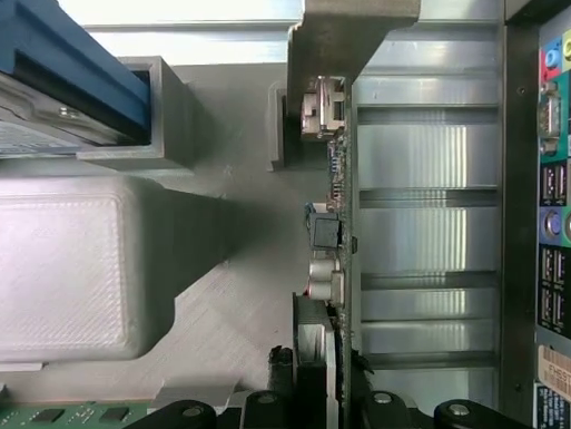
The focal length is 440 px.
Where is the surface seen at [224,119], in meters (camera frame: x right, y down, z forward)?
(-0.028, -0.043, 0.204)

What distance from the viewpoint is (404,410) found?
0.100m

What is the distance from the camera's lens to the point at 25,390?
0.675 ft

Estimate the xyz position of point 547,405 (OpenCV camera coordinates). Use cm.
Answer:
(12.0, 8.7, 19.3)

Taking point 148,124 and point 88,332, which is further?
point 148,124

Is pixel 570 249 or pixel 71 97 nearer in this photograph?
pixel 71 97

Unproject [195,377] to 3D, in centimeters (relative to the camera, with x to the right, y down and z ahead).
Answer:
(-4.3, 7.7, 20.6)

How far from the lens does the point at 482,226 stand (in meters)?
0.210

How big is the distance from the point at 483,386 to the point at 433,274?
61mm

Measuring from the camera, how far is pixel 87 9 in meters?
0.211

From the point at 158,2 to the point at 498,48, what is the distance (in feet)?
0.522

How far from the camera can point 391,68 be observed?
21.0 cm

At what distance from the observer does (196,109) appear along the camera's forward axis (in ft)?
0.670

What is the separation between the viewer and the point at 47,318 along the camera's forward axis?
0.212 feet

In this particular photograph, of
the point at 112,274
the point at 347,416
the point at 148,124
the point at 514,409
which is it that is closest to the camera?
the point at 112,274

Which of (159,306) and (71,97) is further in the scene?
(71,97)

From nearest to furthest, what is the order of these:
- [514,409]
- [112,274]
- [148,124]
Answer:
[112,274], [148,124], [514,409]

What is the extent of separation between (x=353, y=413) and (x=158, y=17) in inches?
7.54

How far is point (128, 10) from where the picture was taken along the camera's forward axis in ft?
0.692

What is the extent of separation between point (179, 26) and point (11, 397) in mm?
193

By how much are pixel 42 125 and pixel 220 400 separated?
0.424ft

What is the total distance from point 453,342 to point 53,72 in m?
0.198

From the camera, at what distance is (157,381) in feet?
0.677
